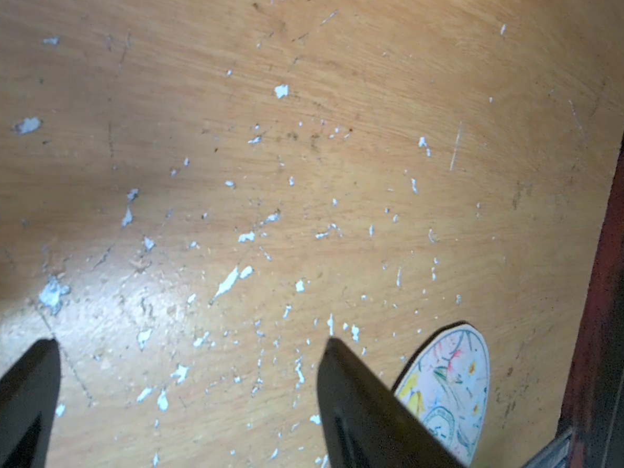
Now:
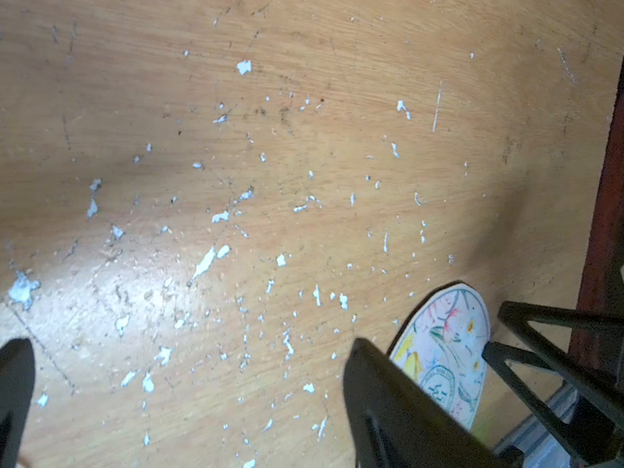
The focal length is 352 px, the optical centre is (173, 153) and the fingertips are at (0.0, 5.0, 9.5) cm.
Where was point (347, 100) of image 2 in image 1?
[373, 132]
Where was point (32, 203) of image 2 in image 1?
[70, 207]
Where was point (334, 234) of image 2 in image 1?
[351, 264]
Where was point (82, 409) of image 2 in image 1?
[97, 422]
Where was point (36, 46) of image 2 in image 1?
[91, 52]
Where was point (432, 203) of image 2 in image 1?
[445, 241]
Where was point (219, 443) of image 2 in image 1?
out of view
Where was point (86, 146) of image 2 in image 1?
[127, 155]
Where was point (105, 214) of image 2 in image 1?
[138, 224]
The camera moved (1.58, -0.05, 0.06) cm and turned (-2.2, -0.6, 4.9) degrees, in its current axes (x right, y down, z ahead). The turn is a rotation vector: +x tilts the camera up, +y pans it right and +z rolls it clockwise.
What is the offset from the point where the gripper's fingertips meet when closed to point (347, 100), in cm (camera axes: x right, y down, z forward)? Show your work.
In image 1: (373, 132)
Lens distortion: small
With the camera's turn undone = (373, 132) rotated by (2.2, 0.6, -4.9) degrees = (376, 101)
Disparity in x = 376 - 347 = 29 px
Pixels from centre = 376 - 173 = 203 px
Depth = (focal length · move right - pixels from centre · move ahead) / disparity = (352 · 1.58 - 203 · 0.06) / 29 = (556.16 - 12.18) / 29 = 543.98 / 29 = 18.8 cm
Right of the camera = (x - centre x) · depth / focal length = (347 - 173) · 18.8 / 352 = 9.3 cm
Down from the camera = (y - centre y) · depth / focal length = (100 - 153) · 18.8 / 352 = -2.8 cm
Offset = (right, down, depth) - fingertips = (9.3, -2.8, 18.8) - (0.0, 5.0, 9.5) = (9.3, -7.8, 9.3) cm
Would the fingertips close on that exact spot? no
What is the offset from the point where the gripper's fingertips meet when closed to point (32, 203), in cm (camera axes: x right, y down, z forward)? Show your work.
In image 1: (70, 207)
Lens distortion: small
With the camera's turn undone = (70, 207) rotated by (2.2, 0.6, -4.9) degrees = (79, 201)
Disparity in x = 79 - 32 = 47 px
Pixels from centre = 79 - 173 = -94 px
Depth = (focal length · move right - pixels from centre · move ahead) / disparity = (352 · 1.58 - (-94) · 0.06) / 47 = (556.16 - (-5.64)) / 47 = 561.8 / 47 = 12.0 cm
Right of the camera = (x - centre x) · depth / focal length = (32 - 173) · 12.0 / 352 = -4.8 cm
Down from the camera = (y - centre y) · depth / focal length = (203 - 153) · 12.0 / 352 = 1.7 cm
Offset = (right, down, depth) - fingertips = (-4.8, 1.7, 12.0) - (0.0, 5.0, 9.5) = (-4.8, -3.3, 2.5) cm
Would the fingertips close on that exact spot? no
